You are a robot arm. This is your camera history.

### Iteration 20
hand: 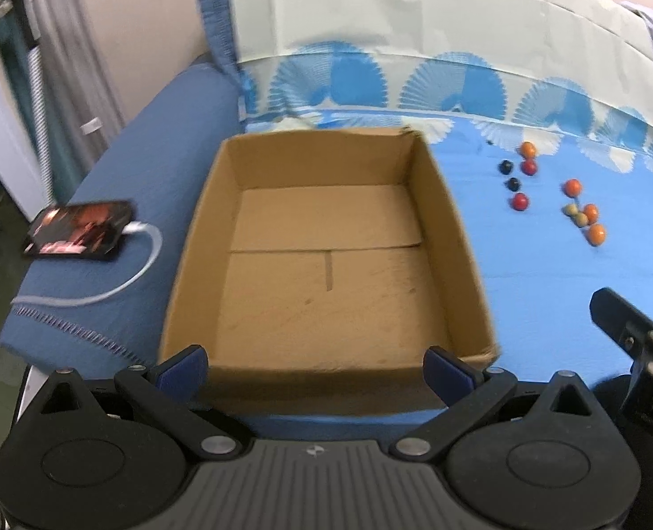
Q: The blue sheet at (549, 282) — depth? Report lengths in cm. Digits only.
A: 41.6
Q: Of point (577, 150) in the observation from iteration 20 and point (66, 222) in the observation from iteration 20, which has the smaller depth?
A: point (66, 222) in the observation from iteration 20
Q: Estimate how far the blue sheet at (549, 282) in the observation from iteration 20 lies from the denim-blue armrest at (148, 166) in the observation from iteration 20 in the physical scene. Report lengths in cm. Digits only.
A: 59.3

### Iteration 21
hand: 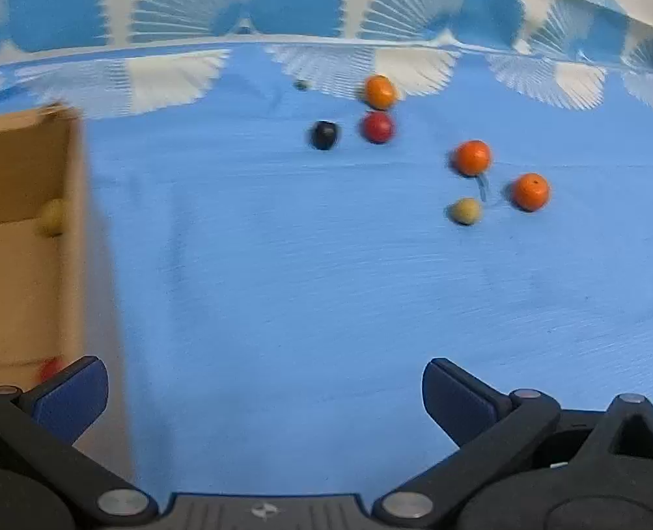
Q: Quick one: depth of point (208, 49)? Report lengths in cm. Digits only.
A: 51.2
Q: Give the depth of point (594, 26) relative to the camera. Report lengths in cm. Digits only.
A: 68.3
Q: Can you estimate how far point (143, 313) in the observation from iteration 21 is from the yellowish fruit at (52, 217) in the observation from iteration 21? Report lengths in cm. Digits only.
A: 10.1
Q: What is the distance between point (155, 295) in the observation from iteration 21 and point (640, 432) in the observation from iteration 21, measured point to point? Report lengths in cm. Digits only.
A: 33.3
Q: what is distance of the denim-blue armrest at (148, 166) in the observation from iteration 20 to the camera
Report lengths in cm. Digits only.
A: 37.9
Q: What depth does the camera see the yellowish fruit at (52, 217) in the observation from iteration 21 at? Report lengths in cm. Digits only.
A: 31.9
